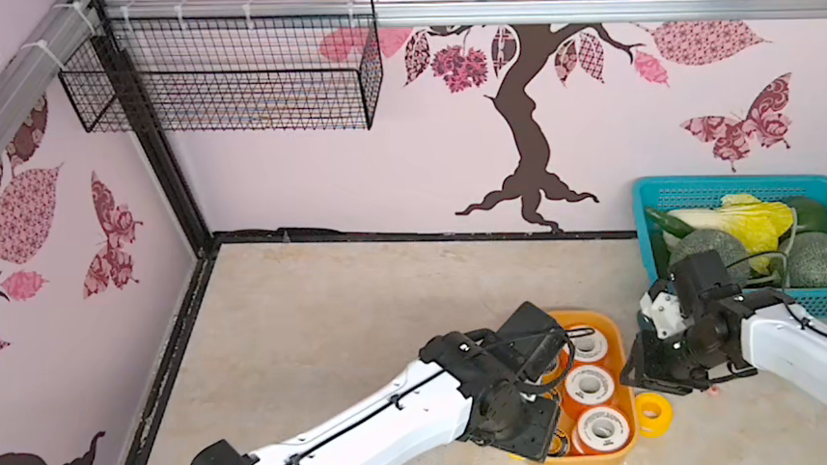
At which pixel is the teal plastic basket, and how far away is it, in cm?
(672, 195), 119.3 cm
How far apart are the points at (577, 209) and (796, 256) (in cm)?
37.4
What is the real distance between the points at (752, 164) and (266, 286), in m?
0.842
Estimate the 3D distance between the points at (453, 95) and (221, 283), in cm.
49.8
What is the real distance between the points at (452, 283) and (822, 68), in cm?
66.3
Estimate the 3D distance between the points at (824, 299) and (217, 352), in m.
0.933
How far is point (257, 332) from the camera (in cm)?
111.6
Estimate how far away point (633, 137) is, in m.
1.146
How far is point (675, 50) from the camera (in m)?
1.031
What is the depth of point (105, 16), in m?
0.922
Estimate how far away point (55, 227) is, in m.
0.874
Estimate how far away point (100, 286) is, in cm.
98.3
